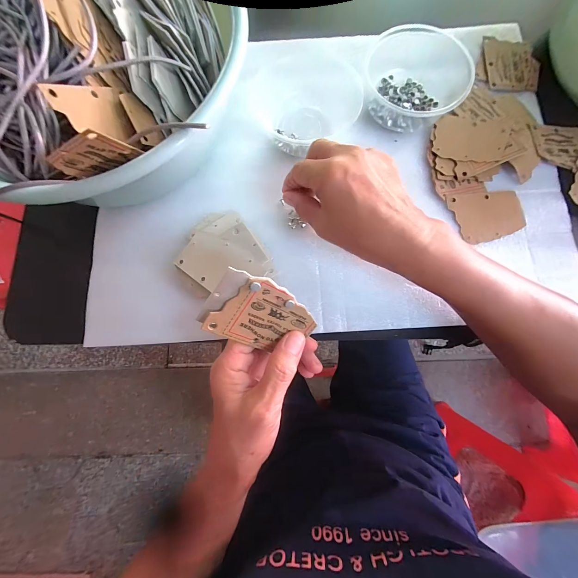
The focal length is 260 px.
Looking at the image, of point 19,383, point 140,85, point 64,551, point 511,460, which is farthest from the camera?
point 19,383

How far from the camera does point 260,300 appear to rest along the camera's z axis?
0.618 ft

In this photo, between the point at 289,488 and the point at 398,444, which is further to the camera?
the point at 398,444

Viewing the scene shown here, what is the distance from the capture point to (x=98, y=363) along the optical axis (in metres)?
1.020

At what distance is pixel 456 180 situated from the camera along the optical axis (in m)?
0.292

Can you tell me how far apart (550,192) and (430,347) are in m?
0.797

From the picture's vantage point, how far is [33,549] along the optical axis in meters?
0.921

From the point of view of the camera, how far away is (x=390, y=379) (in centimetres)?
47.5

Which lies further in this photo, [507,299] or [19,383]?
[19,383]

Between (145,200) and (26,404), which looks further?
(26,404)

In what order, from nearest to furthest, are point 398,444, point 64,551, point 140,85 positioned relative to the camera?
point 140,85
point 398,444
point 64,551

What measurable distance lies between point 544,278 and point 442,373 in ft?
2.678

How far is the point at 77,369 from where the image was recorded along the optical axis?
3.314 feet

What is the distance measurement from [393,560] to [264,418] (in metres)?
0.153

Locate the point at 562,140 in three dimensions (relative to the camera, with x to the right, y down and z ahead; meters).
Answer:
(0.314, -0.170, 0.302)

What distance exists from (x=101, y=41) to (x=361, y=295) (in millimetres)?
335

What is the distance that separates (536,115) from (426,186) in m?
0.164

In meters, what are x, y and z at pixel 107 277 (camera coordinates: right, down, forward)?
(-0.194, -0.012, 0.281)

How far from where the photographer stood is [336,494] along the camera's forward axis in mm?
325

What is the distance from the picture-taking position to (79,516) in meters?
0.899

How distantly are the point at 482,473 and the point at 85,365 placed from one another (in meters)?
1.513

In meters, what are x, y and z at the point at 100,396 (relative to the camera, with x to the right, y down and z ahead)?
(-0.716, 0.408, 0.995)

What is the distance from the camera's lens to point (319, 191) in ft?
0.671
